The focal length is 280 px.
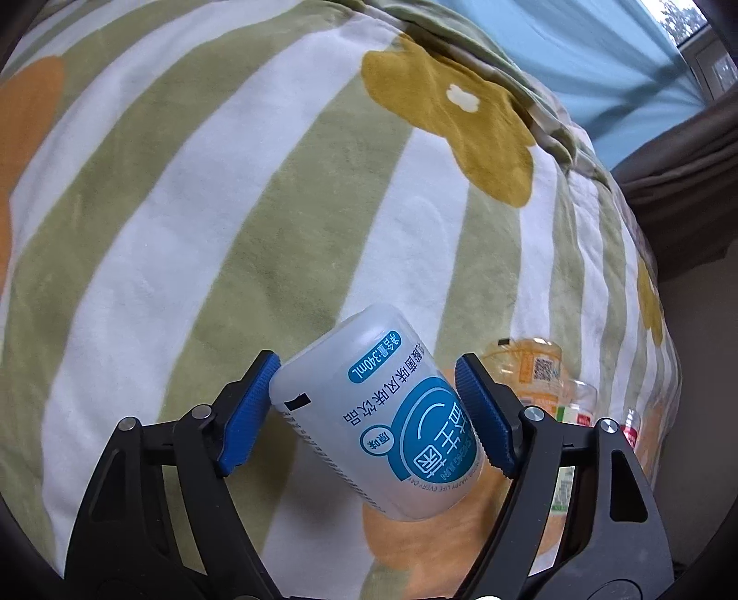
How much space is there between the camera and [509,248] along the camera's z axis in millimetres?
236

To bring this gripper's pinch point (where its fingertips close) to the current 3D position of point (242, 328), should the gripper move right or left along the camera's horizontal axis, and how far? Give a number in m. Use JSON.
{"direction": "left", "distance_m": 0.064}

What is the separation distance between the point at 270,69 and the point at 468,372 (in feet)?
0.827

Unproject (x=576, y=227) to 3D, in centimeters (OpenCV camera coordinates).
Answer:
(29.1, -8.1, 31.3)

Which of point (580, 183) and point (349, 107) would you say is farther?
point (580, 183)

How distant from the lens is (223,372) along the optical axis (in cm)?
12.4

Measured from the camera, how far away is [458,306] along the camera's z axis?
0.194m

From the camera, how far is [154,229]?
12.5cm

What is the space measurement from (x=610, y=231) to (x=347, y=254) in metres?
0.456

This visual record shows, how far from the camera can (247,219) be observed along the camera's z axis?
0.149 meters

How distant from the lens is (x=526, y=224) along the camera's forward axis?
25.9 centimetres

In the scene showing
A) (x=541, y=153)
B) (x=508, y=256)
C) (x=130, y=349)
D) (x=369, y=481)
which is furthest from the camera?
(x=541, y=153)

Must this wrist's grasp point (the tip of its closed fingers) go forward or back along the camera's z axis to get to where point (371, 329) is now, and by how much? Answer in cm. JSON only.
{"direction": "back", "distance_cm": 4.6}

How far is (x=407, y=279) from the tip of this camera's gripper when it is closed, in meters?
0.070

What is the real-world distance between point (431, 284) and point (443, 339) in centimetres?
3.8

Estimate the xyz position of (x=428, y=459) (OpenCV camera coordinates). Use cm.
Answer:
(1.9, 5.4, 7.5)

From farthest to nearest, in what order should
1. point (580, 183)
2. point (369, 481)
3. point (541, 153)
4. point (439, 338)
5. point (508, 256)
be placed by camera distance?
point (580, 183) > point (541, 153) > point (508, 256) > point (439, 338) > point (369, 481)

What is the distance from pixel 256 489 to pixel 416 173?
0.771 ft

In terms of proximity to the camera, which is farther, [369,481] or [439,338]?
[439,338]

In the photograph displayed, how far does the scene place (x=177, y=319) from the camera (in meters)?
0.121

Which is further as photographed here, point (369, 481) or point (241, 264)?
point (241, 264)

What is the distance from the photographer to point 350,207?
17.8 cm

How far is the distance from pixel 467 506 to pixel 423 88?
379 millimetres

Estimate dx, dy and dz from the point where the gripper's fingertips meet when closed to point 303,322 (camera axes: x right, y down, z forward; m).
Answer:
(-0.034, -0.015, 0.019)

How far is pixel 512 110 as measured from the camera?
294 millimetres

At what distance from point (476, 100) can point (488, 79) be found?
0.083m

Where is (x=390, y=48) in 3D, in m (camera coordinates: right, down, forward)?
(0.026, -0.276, 0.245)
